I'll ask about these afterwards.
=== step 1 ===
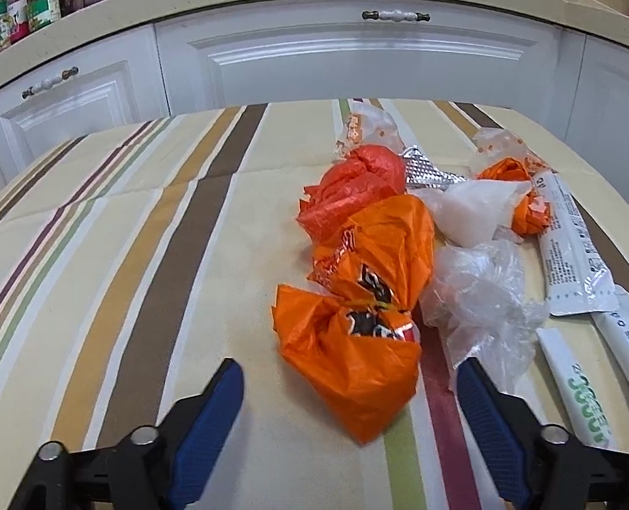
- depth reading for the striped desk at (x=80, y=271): 21.5 centimetres.
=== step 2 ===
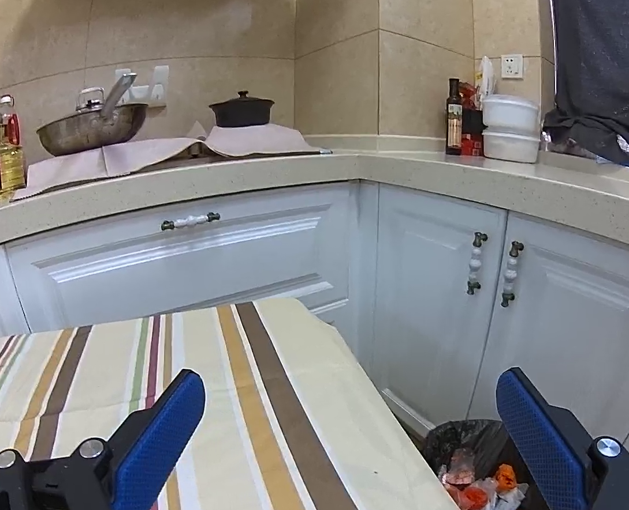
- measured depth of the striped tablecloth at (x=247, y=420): 32.7 centimetres.
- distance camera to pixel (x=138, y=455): 7.0 centimetres.
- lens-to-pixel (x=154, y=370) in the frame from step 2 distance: 40.4 centimetres.
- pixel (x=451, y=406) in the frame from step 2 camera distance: 73.0 centimetres.
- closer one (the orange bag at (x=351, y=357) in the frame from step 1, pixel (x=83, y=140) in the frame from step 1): The orange bag at (x=351, y=357) in the frame from step 1.
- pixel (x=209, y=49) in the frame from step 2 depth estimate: 107.2 centimetres.
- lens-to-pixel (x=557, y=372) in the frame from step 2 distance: 48.4 centimetres.
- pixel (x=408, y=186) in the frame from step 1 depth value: 24.9 centimetres.
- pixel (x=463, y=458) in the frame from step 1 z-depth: 11.0 centimetres.
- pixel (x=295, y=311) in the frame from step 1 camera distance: 13.3 centimetres.
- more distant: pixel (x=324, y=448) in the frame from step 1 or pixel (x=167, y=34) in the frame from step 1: Pixel (x=167, y=34) in the frame from step 1.
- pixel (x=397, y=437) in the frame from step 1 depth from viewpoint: 12.1 centimetres.
